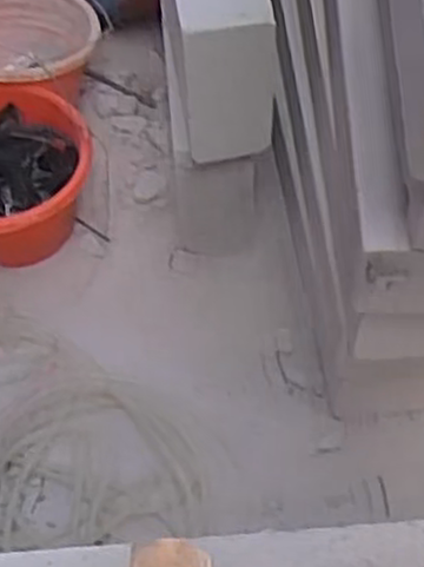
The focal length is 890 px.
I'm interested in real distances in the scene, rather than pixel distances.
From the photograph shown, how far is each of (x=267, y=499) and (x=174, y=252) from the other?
1.246 ft

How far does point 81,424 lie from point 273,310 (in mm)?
289

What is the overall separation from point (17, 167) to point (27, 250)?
136 mm

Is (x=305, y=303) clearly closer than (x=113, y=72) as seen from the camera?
Yes

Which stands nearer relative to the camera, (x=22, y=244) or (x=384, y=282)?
(x=384, y=282)

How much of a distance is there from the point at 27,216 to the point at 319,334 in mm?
401

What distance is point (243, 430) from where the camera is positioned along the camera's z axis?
109.6 centimetres

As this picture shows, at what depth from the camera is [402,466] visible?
106.3cm

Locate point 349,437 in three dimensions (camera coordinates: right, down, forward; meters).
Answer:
(0.167, 0.189, 1.081)

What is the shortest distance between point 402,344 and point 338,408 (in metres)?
0.233

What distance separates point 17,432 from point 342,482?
1.304ft

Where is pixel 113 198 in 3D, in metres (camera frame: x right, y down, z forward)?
(-0.144, -0.124, 1.320)

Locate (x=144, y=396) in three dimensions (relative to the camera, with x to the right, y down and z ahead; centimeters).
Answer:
(-8.5, 14.2, 111.4)

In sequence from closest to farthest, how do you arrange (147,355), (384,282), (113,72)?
(384,282), (147,355), (113,72)

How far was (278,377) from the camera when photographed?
44.50 inches

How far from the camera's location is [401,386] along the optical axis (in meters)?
1.105

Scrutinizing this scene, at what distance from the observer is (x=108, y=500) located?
1043 millimetres

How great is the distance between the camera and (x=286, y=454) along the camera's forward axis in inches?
42.34

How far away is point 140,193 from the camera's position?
1319mm

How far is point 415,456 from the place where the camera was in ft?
3.502

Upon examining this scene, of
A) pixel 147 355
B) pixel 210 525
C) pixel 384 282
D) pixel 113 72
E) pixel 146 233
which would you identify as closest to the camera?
pixel 384 282

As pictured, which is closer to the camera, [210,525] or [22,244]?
[210,525]

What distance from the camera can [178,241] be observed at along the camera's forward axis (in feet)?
4.141
